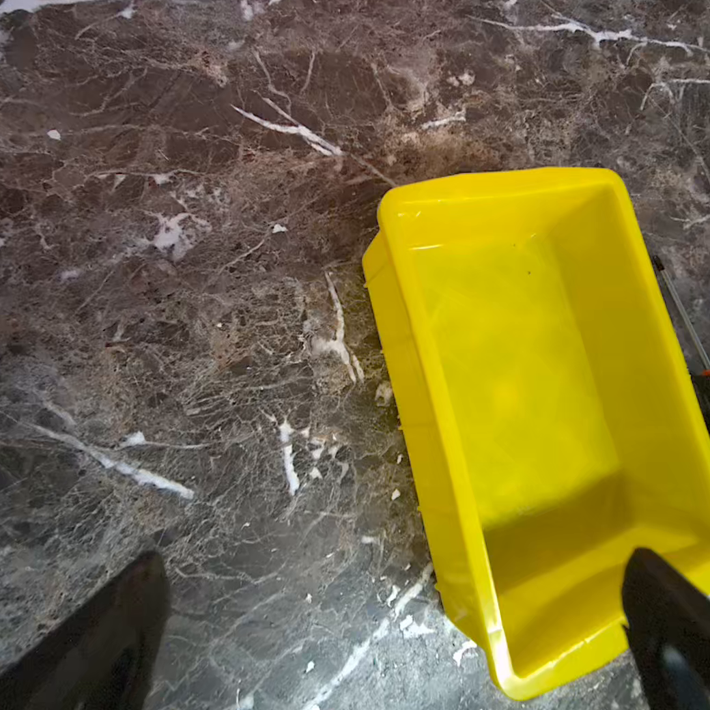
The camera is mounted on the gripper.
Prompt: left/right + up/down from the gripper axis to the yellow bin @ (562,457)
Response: 5 inches right, 6 inches down

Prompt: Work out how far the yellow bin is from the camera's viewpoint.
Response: 13 inches

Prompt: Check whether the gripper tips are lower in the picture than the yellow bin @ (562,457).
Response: yes

